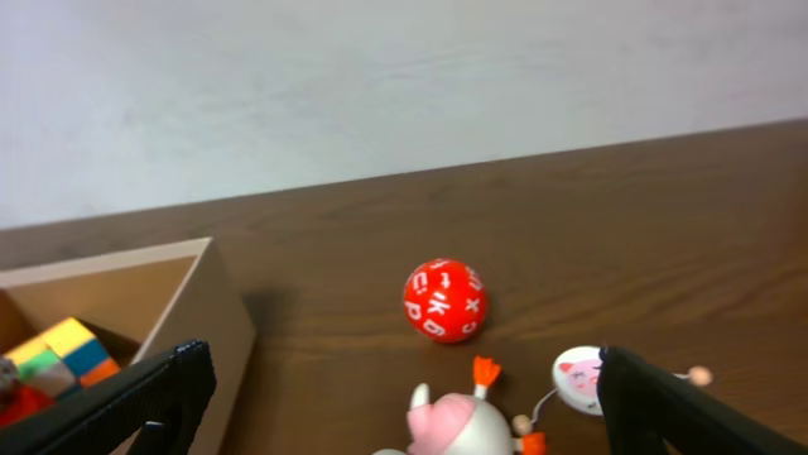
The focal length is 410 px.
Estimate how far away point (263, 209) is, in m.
0.586
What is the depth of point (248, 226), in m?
0.546
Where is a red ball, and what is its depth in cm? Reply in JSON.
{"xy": [445, 291], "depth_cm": 28.5}
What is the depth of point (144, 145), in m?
0.603
